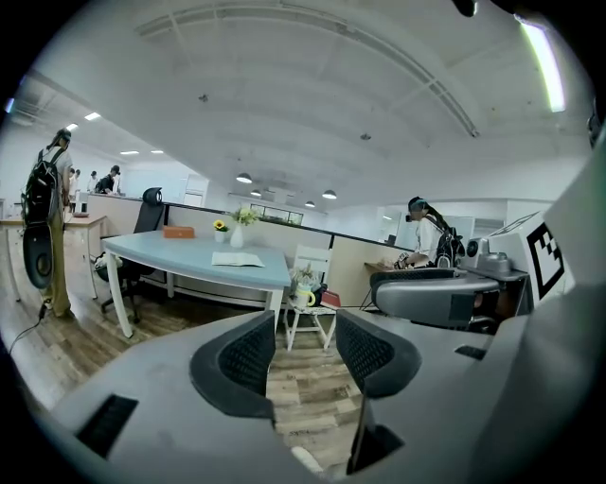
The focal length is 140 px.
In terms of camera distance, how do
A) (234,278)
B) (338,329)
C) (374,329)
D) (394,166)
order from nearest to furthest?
(374,329)
(338,329)
(234,278)
(394,166)

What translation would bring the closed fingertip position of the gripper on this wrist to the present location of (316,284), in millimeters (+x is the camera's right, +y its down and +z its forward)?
(80, 287, 997)

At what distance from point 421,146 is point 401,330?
4.35 m

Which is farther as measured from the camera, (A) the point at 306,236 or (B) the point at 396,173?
(B) the point at 396,173

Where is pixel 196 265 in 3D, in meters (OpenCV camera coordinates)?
(-0.510, 0.112, 0.570)

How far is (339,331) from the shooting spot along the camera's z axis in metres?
0.09

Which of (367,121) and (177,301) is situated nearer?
(177,301)

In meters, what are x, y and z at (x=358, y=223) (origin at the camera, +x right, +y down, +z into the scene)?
(1.928, -0.653, 5.035)

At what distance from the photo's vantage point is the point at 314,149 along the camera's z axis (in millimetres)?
4040

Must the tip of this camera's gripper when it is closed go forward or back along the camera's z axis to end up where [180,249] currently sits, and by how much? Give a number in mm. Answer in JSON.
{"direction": "forward", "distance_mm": 587}

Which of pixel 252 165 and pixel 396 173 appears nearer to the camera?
pixel 396 173

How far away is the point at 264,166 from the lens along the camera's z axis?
4.66 meters

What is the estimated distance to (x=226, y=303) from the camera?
1449mm

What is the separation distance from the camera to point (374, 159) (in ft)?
12.55

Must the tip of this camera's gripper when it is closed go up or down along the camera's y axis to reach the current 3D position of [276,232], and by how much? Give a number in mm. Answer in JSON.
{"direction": "up", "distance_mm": 146}

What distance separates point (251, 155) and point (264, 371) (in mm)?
5660

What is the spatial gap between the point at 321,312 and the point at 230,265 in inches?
28.82

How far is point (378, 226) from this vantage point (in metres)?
4.63

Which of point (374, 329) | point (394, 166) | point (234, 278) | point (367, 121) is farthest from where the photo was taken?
point (394, 166)

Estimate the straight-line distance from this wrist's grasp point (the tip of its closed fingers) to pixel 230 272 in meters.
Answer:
0.61

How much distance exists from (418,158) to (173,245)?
4.63m

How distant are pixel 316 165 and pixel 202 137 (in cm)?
359.9

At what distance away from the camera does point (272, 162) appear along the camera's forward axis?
15.005 feet

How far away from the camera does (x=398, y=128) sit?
2324mm

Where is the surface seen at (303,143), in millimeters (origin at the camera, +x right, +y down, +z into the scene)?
(-66, -2970, 3819)

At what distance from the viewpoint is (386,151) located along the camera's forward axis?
10.538 ft

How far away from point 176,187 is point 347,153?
6.09m
